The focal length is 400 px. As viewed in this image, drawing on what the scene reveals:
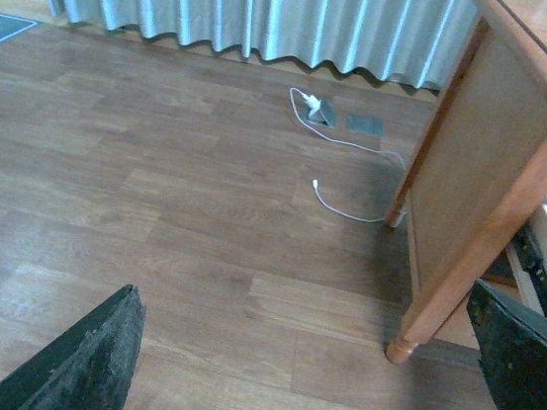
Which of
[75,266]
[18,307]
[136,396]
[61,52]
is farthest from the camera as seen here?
[61,52]

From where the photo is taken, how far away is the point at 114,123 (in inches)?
45.46

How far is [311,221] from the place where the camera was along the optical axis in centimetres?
96.5

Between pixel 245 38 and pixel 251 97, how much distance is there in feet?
1.045

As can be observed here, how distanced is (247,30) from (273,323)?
3.998ft

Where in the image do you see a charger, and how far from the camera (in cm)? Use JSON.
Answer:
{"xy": [315, 107], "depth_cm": 135.6}

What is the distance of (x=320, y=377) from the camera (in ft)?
2.159

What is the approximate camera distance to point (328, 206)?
101.7 cm

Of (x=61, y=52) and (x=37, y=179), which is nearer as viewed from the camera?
(x=37, y=179)

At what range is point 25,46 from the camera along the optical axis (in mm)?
1434

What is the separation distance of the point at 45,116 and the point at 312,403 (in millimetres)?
1059

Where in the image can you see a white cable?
(335, 210)

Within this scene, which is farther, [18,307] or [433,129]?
[433,129]

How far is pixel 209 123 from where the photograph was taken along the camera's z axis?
1.227 metres

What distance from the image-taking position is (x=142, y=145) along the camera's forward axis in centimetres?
109.4

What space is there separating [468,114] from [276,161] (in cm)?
59.1

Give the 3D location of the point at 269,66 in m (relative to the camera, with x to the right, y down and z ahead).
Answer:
(-0.017, -0.562, 1.629)

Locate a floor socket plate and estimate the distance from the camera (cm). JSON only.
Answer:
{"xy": [365, 124], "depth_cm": 138.2}

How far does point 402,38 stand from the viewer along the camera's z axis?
4.959 feet

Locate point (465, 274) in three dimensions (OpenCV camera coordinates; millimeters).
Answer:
(246, 89, 506)
